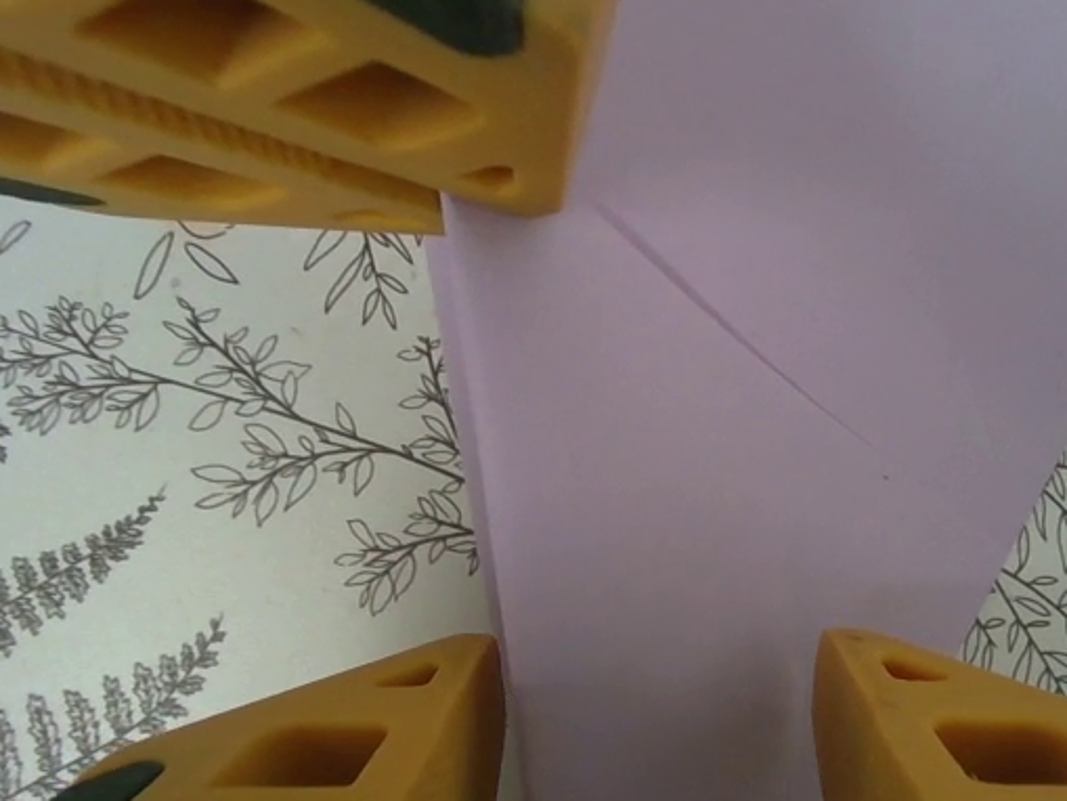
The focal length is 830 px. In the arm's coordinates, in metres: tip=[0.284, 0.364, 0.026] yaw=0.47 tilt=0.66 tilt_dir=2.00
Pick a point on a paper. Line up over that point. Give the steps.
Paper: at (910, 124)
Where the gripper would land: (657, 667)
Gap right in the picture: about 0.035 m
Gap up in the picture: about 0.072 m
Picture right, in the arm's axes = (cos(yaw), sin(yaw)) = (cos(0.47), sin(0.47)) = (0.892, 0.453)
Picture up, in the arm's axes = (-sin(yaw), cos(yaw)) = (-0.453, 0.892)
Move = gap right * picture right + gap up * picture up = 0.035 * (0.892, 0.453) + 0.072 * (-0.453, 0.892) = (-0.001, 0.080) m
New position = tip + move = (0.284, 0.364) + (-0.001, 0.080) = (0.283, 0.444) m
Length of the move = sqrt((-0.001)^2 + 0.080^2) = 0.080 m
Lined up before the move (within 0.02 m)? 0.080 >= 0.02, so no
